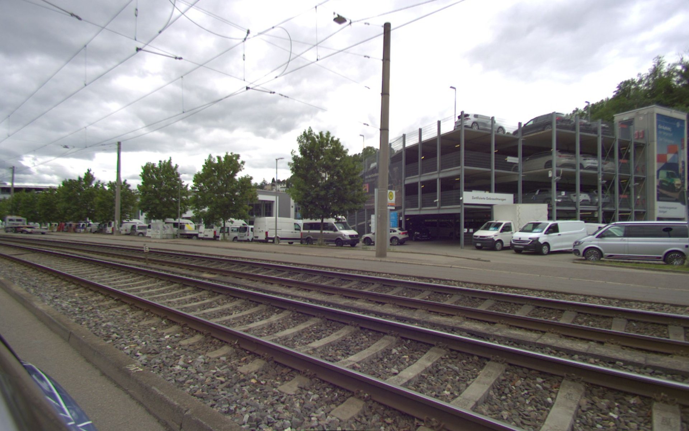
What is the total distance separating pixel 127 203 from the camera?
48.7 metres

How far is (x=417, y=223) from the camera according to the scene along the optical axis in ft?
120

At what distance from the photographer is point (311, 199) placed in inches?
925

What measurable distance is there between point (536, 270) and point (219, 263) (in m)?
11.7

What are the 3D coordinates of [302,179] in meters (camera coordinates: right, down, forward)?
(-2.58, -2.37, 25.04)

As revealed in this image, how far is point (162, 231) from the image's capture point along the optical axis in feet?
117

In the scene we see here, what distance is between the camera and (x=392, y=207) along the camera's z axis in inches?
706

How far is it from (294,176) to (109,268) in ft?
50.7

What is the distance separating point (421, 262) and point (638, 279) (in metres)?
7.11

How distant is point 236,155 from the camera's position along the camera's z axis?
3215 cm

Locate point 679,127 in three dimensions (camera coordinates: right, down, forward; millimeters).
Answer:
(29333, -7257, 30811)

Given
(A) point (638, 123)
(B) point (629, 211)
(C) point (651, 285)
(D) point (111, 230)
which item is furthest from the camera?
(D) point (111, 230)

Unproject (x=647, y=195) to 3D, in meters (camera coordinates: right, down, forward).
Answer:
(25.64, -1.54, 29.81)

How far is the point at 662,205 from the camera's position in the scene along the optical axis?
29.6 metres

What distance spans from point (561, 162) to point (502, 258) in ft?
40.0

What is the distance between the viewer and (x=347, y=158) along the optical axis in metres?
23.1

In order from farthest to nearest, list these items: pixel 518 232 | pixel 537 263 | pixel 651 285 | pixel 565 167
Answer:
pixel 565 167 → pixel 518 232 → pixel 537 263 → pixel 651 285

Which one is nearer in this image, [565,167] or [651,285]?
[651,285]

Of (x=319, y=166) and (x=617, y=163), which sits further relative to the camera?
(x=617, y=163)

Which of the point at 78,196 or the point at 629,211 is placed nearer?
the point at 629,211

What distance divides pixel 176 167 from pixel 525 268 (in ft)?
126

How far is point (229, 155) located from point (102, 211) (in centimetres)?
2713

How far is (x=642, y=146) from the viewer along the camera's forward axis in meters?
29.9
